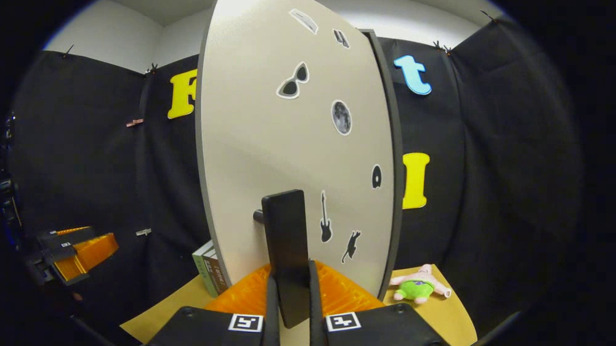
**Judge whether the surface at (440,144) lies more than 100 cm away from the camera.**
No.

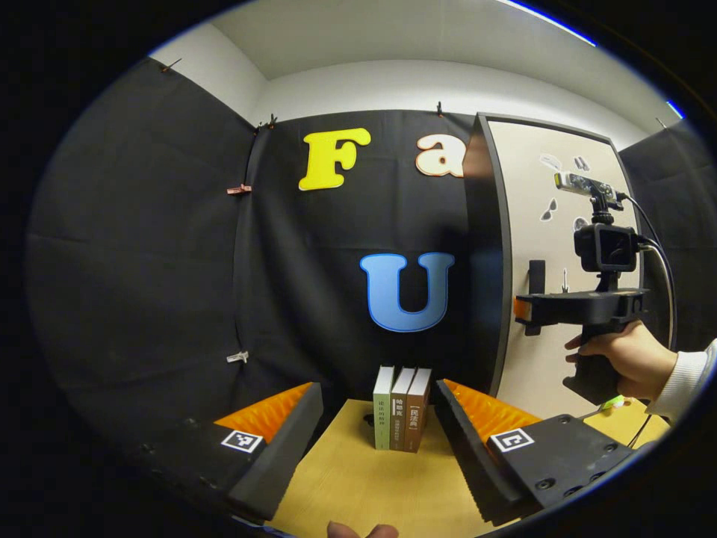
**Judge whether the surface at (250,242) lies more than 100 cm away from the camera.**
No.

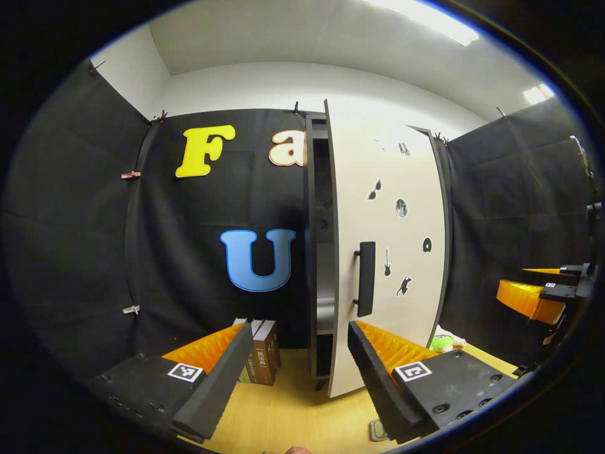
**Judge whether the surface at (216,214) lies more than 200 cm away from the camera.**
No.

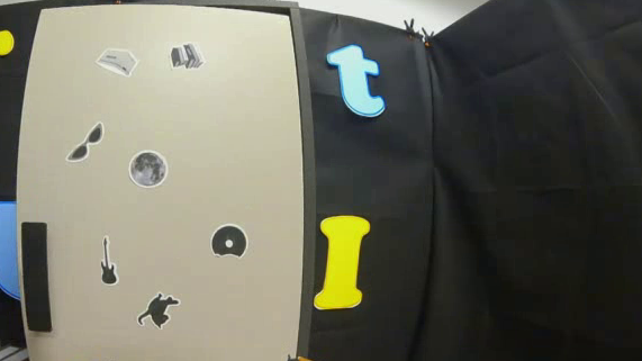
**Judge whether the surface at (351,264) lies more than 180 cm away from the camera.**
No.

